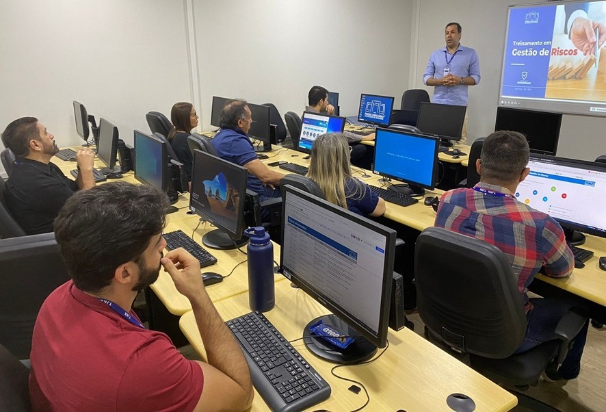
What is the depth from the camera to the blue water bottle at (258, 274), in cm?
161.9
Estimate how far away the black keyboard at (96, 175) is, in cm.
379.7
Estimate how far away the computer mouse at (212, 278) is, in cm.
189.7
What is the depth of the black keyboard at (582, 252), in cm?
219.3
